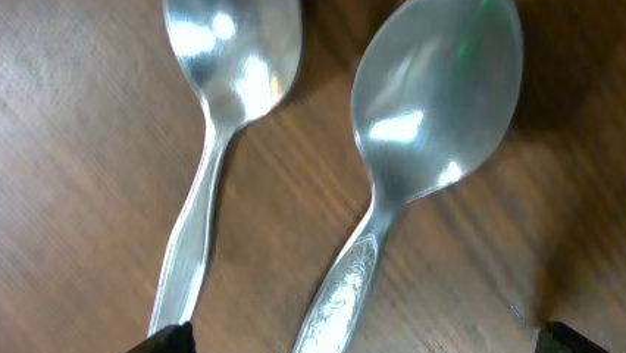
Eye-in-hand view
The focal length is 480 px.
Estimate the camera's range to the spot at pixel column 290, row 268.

10.9 cm

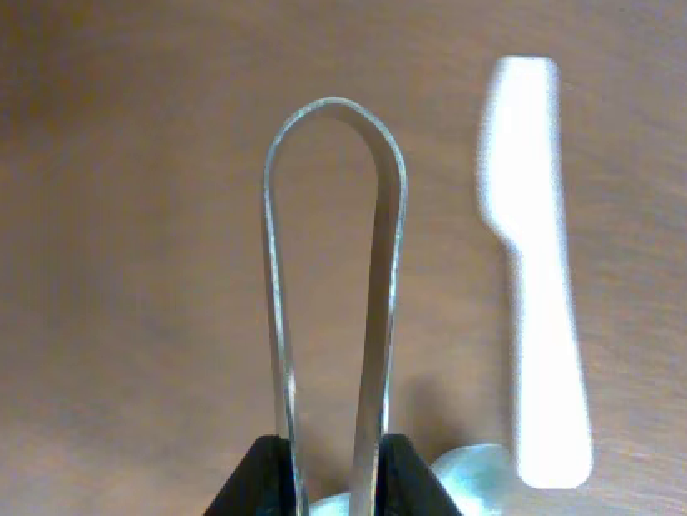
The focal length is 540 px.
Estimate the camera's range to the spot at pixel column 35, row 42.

20.3 cm

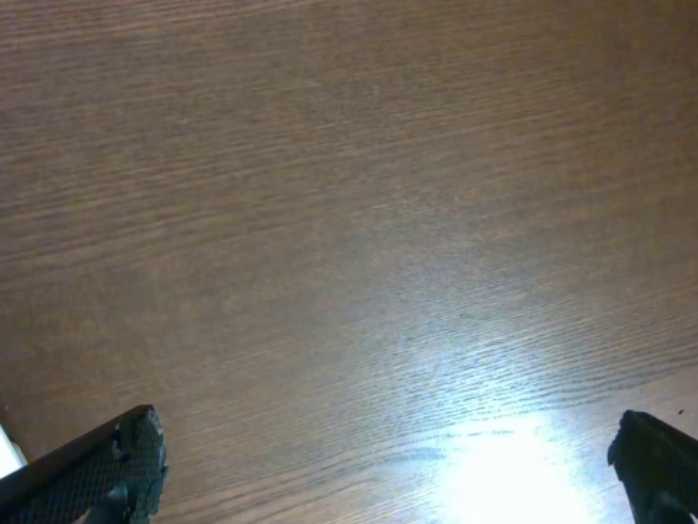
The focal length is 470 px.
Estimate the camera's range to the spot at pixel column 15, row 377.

24.8 cm

